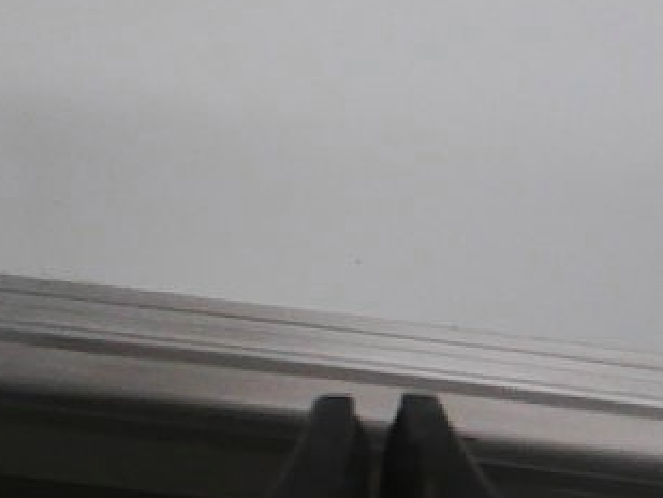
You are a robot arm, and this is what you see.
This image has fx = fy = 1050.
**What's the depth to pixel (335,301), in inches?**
7.6 in

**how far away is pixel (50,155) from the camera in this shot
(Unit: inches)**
7.8 in

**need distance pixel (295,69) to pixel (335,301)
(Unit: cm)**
4.4 cm

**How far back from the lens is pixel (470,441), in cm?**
18.4 cm

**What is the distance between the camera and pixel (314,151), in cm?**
19.6 cm

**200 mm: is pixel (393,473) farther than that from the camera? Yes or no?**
no

